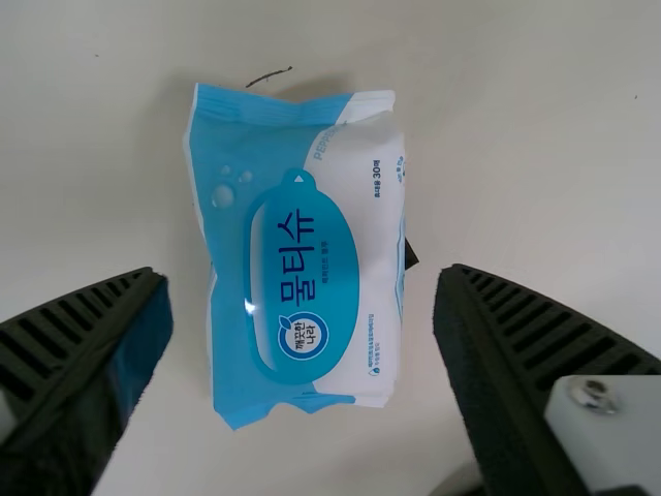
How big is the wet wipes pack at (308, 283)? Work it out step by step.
Actual span ≈ 13.3 cm
Edge pixels: (288, 103), (323, 406)
Apparent span = √((323 - 288)² + (406 - 103)²) = 305 px
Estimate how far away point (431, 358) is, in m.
0.22
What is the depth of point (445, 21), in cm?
18.4
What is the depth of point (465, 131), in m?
0.20
